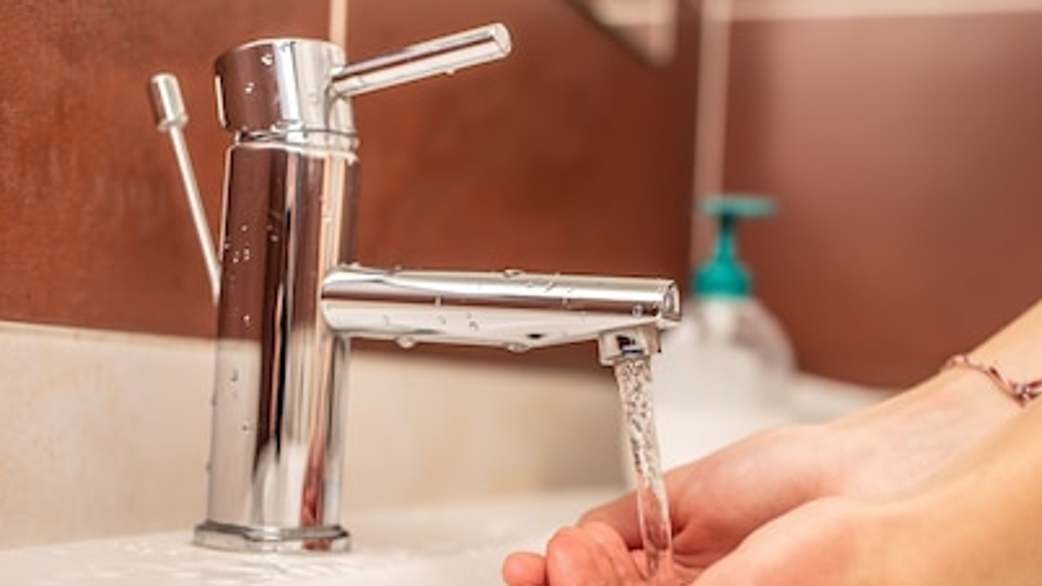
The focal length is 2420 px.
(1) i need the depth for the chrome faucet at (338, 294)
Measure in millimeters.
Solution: Depth: 642 millimeters.
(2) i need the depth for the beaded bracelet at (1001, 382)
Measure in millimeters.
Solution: Depth: 724 millimeters.
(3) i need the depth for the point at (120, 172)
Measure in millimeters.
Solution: Depth: 673 millimeters.
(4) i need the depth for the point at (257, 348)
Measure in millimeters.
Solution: Depth: 650 millimeters.
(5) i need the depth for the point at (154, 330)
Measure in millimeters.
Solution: Depth: 697 millimeters.
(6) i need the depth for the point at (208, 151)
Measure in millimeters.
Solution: Depth: 718 millimeters.
